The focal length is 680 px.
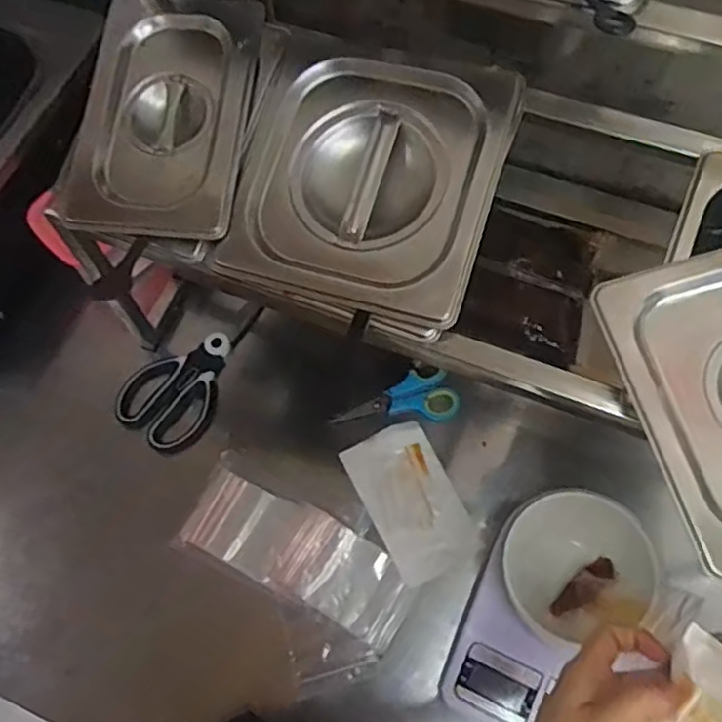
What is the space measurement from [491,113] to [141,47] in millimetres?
242

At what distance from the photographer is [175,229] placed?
1.459ft

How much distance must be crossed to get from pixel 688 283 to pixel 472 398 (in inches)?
14.45

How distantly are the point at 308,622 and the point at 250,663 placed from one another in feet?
0.189

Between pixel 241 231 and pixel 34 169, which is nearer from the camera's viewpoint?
pixel 241 231

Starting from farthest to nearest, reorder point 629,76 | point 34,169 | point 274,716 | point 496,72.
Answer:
point 34,169 → point 629,76 → point 274,716 → point 496,72

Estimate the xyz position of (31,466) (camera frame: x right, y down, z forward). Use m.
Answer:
(-0.350, 0.113, 0.719)

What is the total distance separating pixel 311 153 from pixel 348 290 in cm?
10.0

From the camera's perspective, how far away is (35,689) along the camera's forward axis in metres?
0.571

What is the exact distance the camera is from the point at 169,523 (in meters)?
0.596

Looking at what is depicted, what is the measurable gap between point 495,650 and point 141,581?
0.999 feet

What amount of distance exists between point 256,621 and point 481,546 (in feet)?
0.657

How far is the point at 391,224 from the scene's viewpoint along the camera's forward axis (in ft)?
1.419

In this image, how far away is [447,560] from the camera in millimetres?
575

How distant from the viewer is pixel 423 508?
59.3 centimetres

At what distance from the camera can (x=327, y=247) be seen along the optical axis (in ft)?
1.406

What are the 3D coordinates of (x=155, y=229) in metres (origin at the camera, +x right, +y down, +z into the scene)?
(-0.132, -0.084, 0.434)

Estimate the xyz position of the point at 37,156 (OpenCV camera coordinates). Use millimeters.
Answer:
(-318, -201, 664)

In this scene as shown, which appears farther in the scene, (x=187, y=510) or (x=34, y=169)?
(x=34, y=169)

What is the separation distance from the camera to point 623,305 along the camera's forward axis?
0.389 m

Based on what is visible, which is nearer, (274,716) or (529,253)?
(274,716)

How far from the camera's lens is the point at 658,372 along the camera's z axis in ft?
1.251

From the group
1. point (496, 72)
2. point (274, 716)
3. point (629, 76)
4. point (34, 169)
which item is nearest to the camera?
point (496, 72)
